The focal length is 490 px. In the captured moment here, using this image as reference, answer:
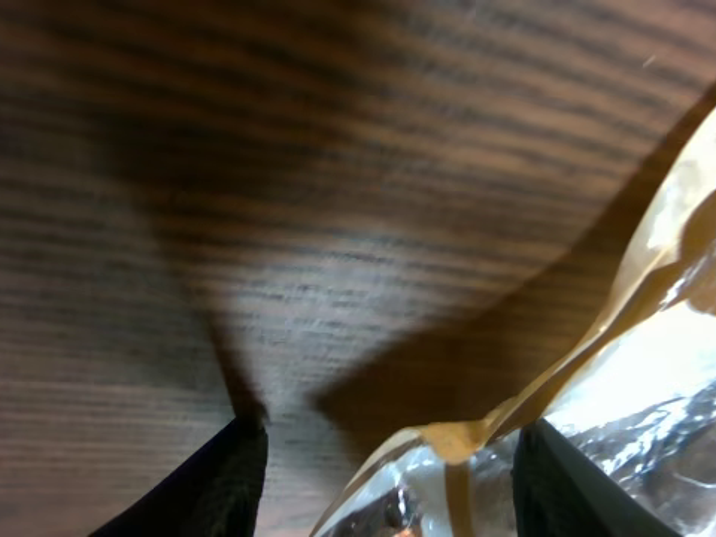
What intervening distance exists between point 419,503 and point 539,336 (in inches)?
1.69

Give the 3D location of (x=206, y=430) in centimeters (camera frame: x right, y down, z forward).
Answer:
(-3.0, 3.2, 9.7)

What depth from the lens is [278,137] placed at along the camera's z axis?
6.2 cm

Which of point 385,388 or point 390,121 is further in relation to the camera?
point 385,388

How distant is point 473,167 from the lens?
0.067m

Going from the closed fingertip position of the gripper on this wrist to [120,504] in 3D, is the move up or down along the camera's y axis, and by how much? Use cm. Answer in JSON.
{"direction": "down", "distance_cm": 1.9}

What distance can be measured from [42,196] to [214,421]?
0.052 metres

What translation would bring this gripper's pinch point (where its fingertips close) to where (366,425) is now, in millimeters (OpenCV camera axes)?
(-2, -1, 6)

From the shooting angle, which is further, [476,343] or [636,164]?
[476,343]

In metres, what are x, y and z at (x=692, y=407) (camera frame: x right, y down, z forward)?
(0.074, 0.031, 0.102)

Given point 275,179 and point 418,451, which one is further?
point 418,451

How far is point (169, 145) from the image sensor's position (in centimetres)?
6.1

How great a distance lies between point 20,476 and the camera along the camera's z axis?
0.326ft

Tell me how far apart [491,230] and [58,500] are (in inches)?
4.18

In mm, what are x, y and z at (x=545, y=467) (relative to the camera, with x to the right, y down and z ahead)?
(28, 30, 71)

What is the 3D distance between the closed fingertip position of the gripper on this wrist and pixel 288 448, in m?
0.021

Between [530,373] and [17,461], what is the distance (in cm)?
10.2

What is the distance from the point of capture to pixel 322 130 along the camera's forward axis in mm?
62

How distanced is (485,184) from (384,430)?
59mm

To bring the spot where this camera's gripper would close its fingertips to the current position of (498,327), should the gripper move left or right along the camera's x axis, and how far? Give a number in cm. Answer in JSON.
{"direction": "right", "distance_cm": 2.2}

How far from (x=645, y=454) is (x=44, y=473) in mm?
130

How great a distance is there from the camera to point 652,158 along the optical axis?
6.8cm

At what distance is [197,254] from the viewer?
7.2 cm

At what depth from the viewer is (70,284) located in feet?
0.238

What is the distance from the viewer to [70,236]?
0.068 metres
